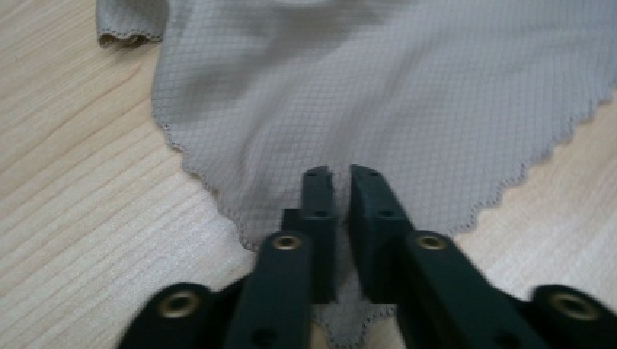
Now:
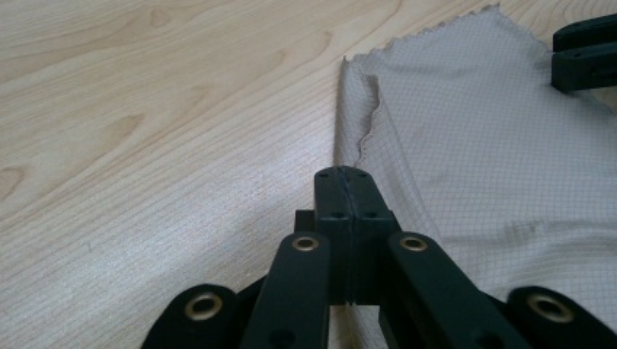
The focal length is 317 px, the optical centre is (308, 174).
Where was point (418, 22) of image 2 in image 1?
out of view
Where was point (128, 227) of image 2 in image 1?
[48, 43]
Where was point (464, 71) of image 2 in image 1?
out of view
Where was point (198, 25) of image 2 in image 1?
out of view
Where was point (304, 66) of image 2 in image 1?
out of view
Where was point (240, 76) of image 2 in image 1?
out of view
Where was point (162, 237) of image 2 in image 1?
[74, 46]
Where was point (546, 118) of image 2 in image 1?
out of view
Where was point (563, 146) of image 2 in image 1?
out of view
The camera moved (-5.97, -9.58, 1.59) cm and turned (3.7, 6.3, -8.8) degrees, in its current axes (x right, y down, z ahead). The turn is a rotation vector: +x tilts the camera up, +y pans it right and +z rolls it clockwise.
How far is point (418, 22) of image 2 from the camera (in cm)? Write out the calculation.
In image 1: out of view, so can't triangulate
Estimated depth ~ 20.6 cm
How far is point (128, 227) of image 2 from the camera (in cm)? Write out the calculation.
In image 1: (48, 43)
Lens distortion: small
Corrected for the turn = (48, 43) rotated by (-3.7, -6.3, 8.8) degrees = (17, 12)
Parallax in y = 12 - 227 = -215 px
Pixels from centre = 12 - 174 = -162 px
Depth = (focal length * move down - pixels from centre * move ahead) / parallax = (317 * (-9.58) - (-162) * 1.59) / (-215) = (-3036.86 - (-257.58)) / (-215) = -2779.28 / (-215) = 12.9 cm
